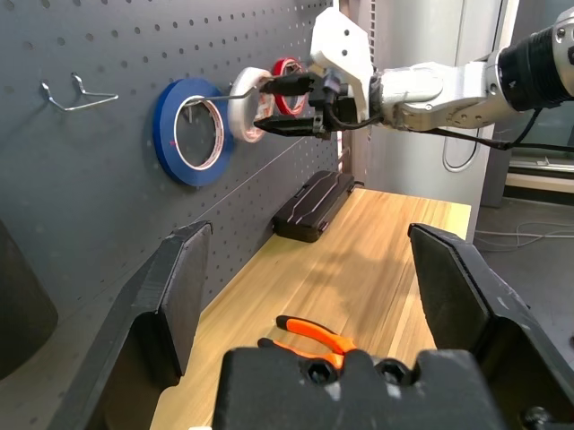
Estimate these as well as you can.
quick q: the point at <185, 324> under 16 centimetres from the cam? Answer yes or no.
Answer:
yes
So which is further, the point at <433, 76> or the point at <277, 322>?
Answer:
the point at <277, 322>
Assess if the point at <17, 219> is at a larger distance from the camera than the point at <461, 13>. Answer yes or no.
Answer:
no
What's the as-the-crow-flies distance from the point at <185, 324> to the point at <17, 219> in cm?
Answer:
22.5 centimetres
